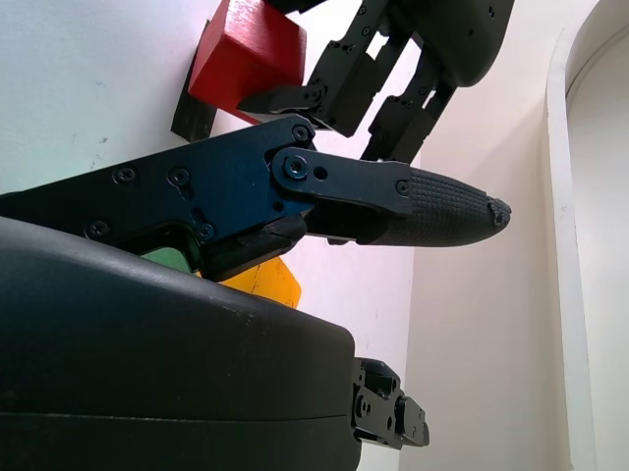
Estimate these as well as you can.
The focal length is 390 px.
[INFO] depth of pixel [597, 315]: 657 millimetres
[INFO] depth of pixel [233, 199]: 83 millimetres
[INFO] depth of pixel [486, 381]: 673 millimetres
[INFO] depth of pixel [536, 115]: 794 millimetres
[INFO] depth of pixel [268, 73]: 198 millimetres
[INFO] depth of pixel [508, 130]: 810 millimetres
